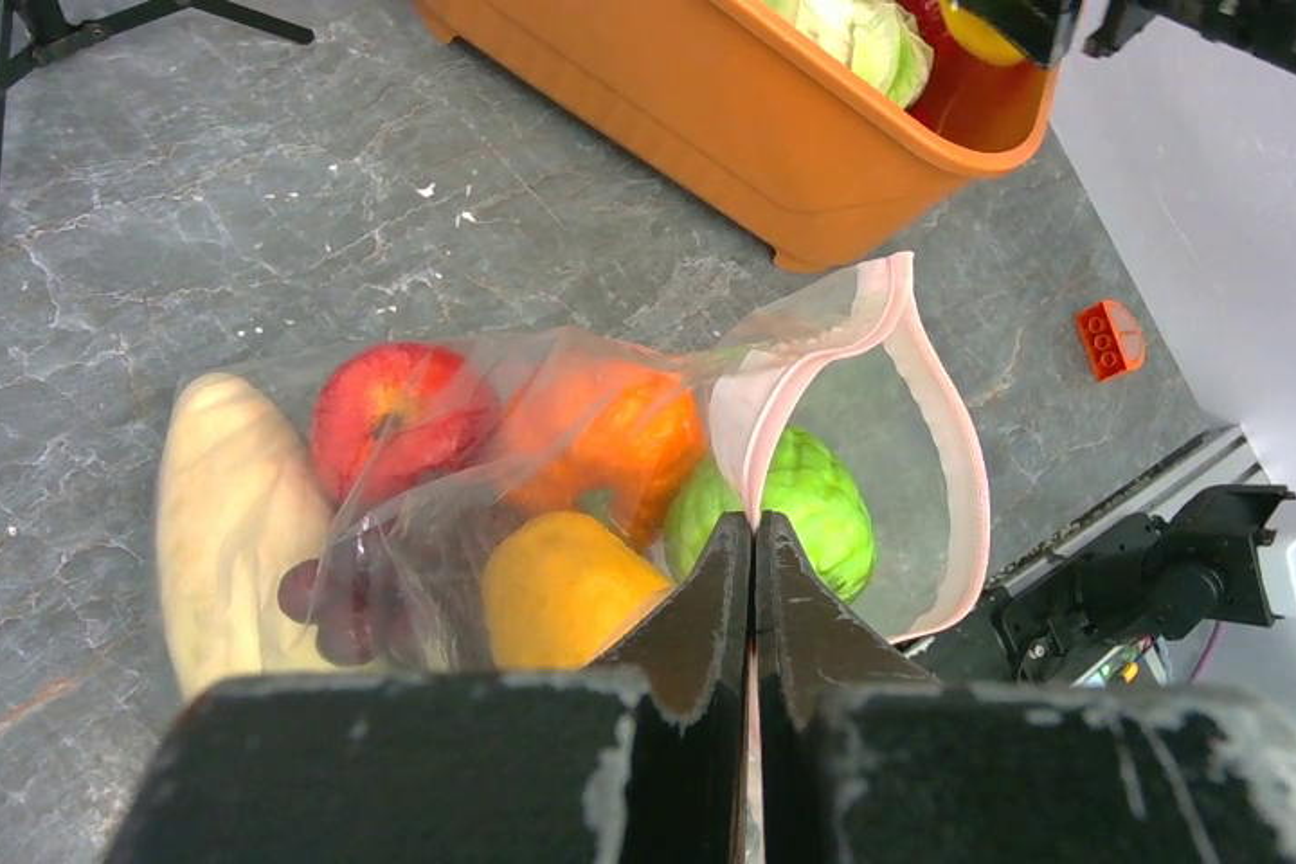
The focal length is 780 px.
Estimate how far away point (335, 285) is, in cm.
38.9
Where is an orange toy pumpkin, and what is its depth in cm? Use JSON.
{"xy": [602, 432], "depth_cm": 26.0}
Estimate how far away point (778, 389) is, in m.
0.168
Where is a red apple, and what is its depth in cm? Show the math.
Pixel: (405, 414)
Opposite edges: (313, 451), (484, 380)
Apparent span = sqrt((484 - 313)**2 + (451 - 380)**2) = 185 px
Real span ~ 7.9 cm
Depth = focal length * real span / apparent span = 780 * 7.9 / 185 = 33.3 cm
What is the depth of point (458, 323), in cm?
41.4
